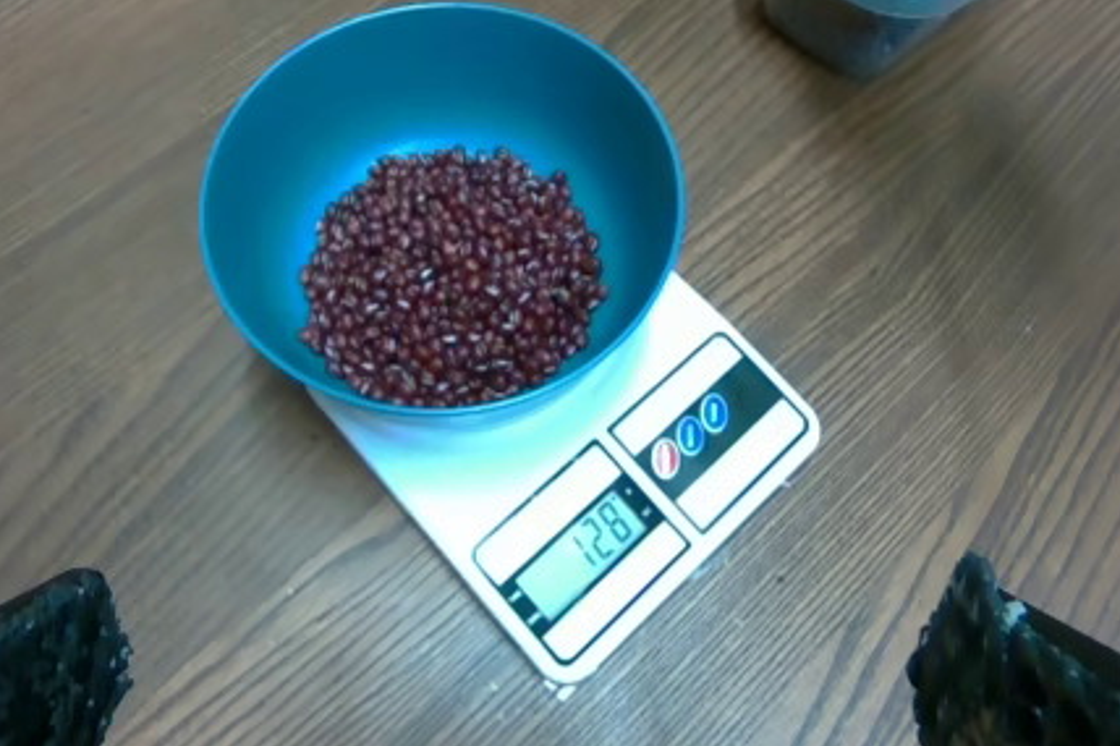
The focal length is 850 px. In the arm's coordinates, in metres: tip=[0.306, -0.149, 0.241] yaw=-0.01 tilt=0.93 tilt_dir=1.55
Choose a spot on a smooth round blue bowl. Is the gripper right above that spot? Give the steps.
Smooth round blue bowl: pixel (262, 187)
Where the gripper would land: (521, 710)
Gap right in the image ≈ -0.103 m
Gap up in the image ≈ 0.177 m
Image right, in the arm's axes = (cos(yaw), sin(yaw)) = (cos(-0.01), sin(-0.01)) = (1.000, -0.010)
Image up, in the arm's axes = (-sin(yaw), cos(yaw)) = (0.010, 1.000)
Move = gap right × image right + gap up × image up = -0.103 × (1.000, -0.010) + 0.177 × (0.010, 1.000) = (-0.101, 0.178) m
Goal = tip + move = (0.306, -0.149) + (-0.101, 0.178) = (0.205, 0.029) m
Length of the move = √((-0.101)² + 0.178²) = 0.205 m
Lined up (within 0.02 m)? 0.205 ≥ 0.02, so no
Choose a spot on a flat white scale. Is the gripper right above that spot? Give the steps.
Flat white scale: pixel (728, 412)
Where the gripper would land: (521, 710)
Gap right in the image ≈ 0.083 m
Gap up in the image ≈ 0.113 m
Image right, in the arm's axes = (cos(yaw), sin(yaw)) = (cos(-0.01), sin(-0.01)) = (1.000, -0.010)
Image up, in the arm's axes = (-sin(yaw), cos(yaw)) = (0.010, 1.000)
Move = gap right × image right + gap up × image up = 0.083 × (1.000, -0.010) + 0.113 × (0.010, 1.000) = (0.084, 0.112) m
Goal = tip + move = (0.306, -0.149) + (0.084, 0.112) = (0.390, -0.037) m
Length of the move = √(0.084² + 0.112²) = 0.140 m
Lined up (within 0.02 m)? 0.140 ≥ 0.02, so no
